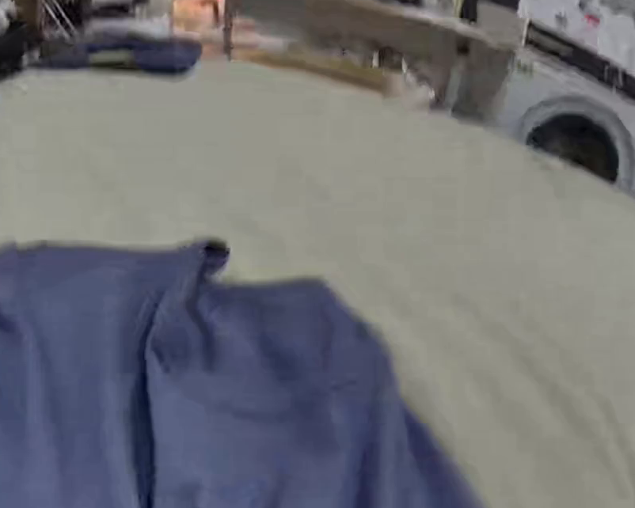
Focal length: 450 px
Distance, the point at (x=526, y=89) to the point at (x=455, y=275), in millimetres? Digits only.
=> 1151
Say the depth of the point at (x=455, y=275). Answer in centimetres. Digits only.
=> 37
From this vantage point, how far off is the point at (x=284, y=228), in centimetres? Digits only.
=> 36
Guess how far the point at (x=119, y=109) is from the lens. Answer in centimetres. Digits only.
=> 52
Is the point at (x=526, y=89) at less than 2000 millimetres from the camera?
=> yes
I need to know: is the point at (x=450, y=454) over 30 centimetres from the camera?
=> no
